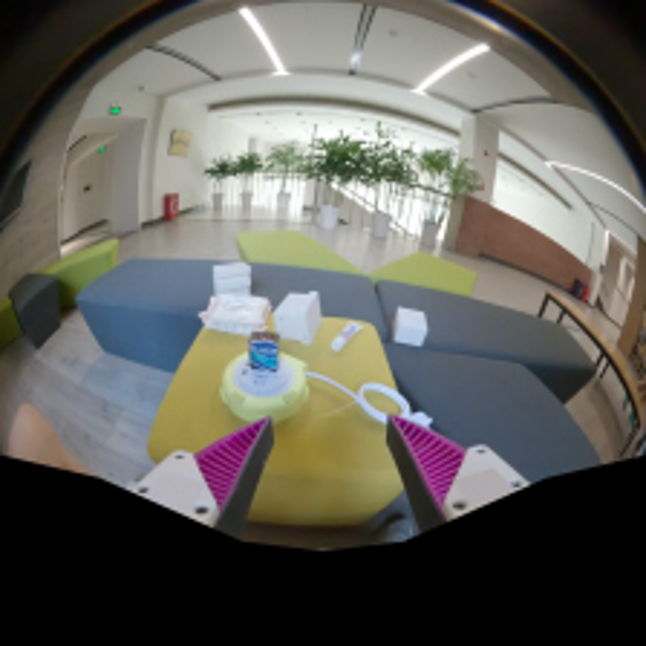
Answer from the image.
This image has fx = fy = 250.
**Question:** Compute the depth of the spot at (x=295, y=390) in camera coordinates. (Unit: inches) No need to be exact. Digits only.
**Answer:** 15

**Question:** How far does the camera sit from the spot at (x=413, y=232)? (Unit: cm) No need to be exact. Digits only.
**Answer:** 480

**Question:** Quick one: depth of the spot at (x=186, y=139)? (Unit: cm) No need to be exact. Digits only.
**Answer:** 368

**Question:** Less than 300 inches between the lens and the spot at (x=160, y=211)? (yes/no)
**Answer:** yes

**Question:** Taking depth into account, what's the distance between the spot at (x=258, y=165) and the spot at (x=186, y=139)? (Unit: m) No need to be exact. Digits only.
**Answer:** 1.91

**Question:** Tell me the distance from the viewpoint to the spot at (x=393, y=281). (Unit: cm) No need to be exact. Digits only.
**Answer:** 105

